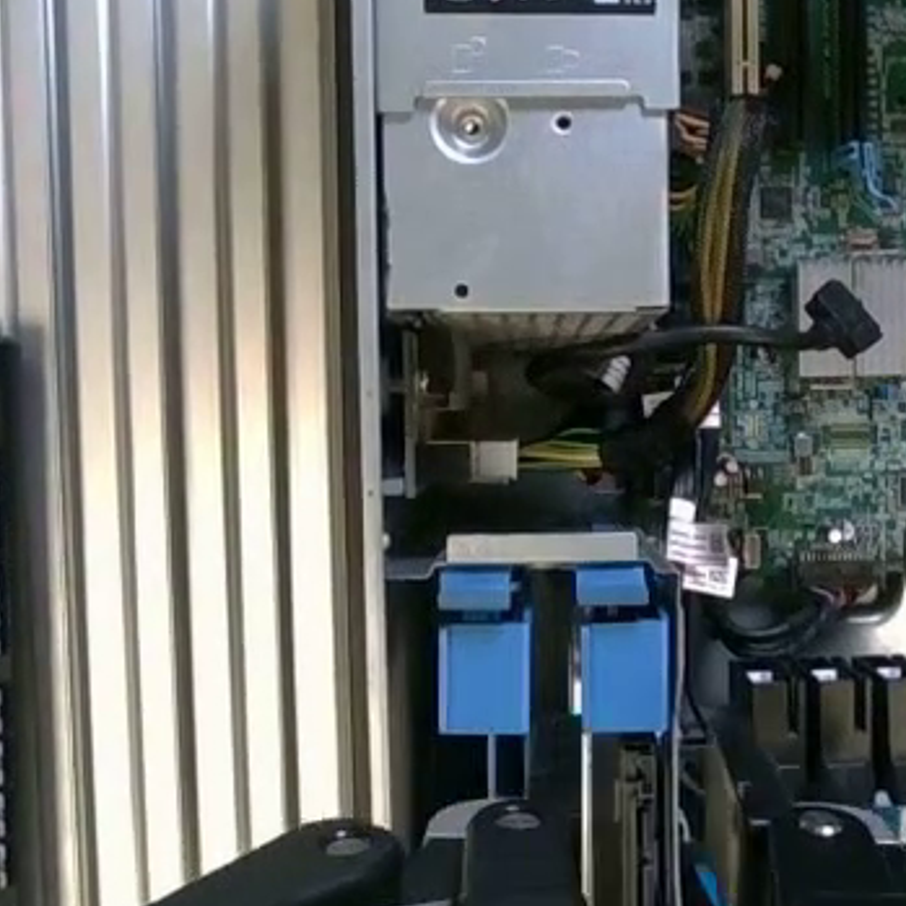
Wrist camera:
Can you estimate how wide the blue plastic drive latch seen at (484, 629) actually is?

2.1 cm.

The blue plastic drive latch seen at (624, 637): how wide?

2.2 cm.

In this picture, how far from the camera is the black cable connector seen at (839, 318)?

31.4 cm.

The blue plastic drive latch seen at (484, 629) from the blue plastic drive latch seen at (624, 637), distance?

3.3 cm.

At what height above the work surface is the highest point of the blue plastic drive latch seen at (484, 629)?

16.3 cm.

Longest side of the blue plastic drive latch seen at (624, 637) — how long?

4.0 cm.

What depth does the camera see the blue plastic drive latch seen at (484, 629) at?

24.1 cm.

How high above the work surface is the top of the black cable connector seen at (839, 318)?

9.1 cm.

